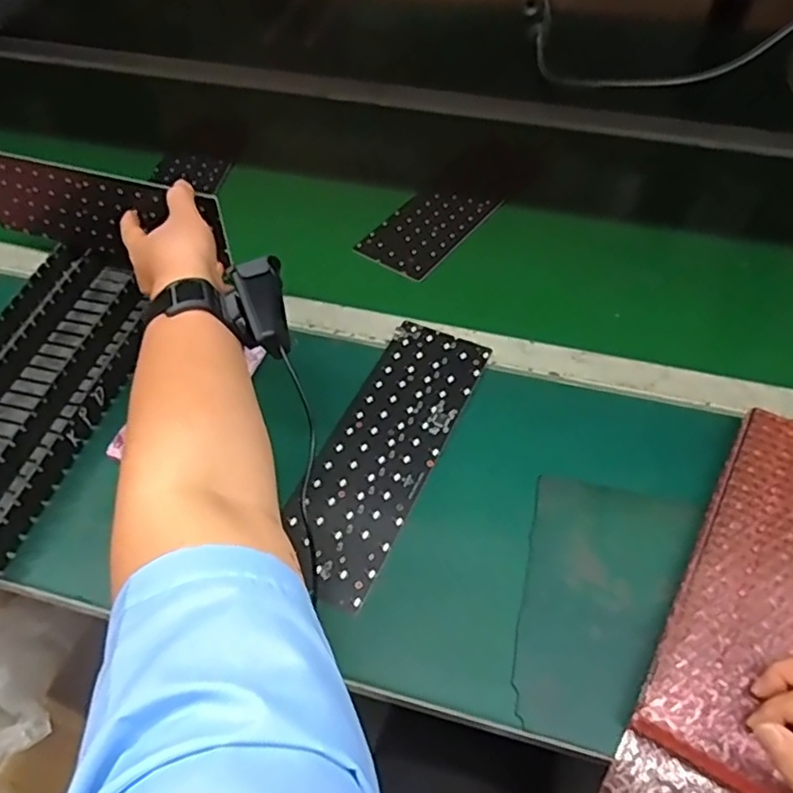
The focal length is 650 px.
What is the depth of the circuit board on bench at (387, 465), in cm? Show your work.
Opposite edges: (455, 337), (319, 599)
Real span ≈ 25.2 cm
Span in the image = √((455 - 319)² + (599 - 337)²) = 295 px
Depth = focal length × real span / span in the image = 650 × 25.2 / 295 = 55.5 cm
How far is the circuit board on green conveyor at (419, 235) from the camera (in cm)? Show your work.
Opposite edges: (354, 249), (502, 202)
Real span ≈ 17.8 cm
Span in the image = √((502 - 354)² + (249 - 202)²) = 155 px
Depth = focal length × real span / span in the image = 650 × 17.8 / 155 = 74.6 cm
